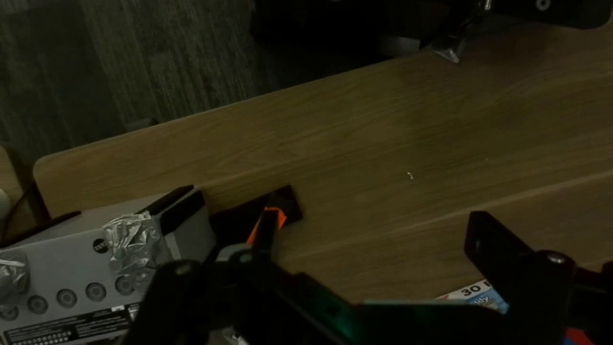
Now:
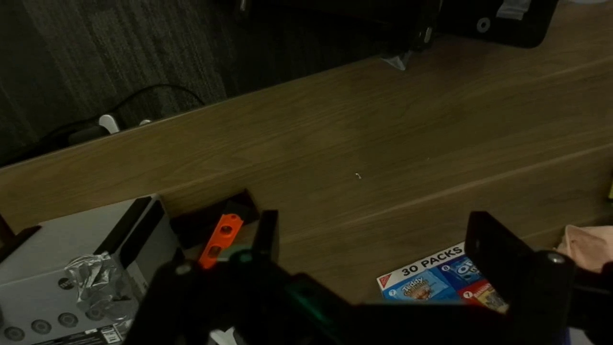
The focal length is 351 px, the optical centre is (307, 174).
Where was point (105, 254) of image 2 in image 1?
[146, 213]
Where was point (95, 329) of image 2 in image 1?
[122, 307]
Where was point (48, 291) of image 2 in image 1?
[81, 256]
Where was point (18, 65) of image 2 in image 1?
[80, 99]
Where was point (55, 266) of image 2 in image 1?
[93, 227]
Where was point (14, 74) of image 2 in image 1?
[75, 107]
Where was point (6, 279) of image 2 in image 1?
[41, 240]
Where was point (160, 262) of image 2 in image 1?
[197, 249]
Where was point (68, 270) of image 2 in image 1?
[105, 229]
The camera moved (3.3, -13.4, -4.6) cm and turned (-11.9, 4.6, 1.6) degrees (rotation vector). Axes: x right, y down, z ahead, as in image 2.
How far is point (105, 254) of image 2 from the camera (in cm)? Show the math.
Same point in image 1: (146, 213)
Lens distortion: small
Without the rotation = (146, 213) rotated by (11.9, -4.6, -1.6) degrees = (111, 145)
Shift in y = 145 - 254 = -109 px
Pixels from centre = 145 - 174 = -29 px
Depth = (focal length * move down - pixels from centre * move ahead) / shift = (351 * (-13.4) - (-29) * (-4.6)) / (-109) = (-4703.4 - 133.4) / (-109) = -4836.8 / (-109) = 44.4 cm
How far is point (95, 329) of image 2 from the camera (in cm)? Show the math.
Same point in image 1: (122, 307)
Lens distortion: small
Without the rotation = (122, 307) rotated by (11.9, -4.6, -1.6) degrees = (99, 238)
Shift in y = 238 - 329 = -91 px
Pixels from centre = 238 - 174 = 64 px
Depth = (focal length * move down - pixels from centre * move ahead) / shift = (351 * (-13.4) - 64 * (-4.6)) / (-91) = (-4703.4 - (-294.4)) / (-91) = -4409 / (-91) = 48.5 cm
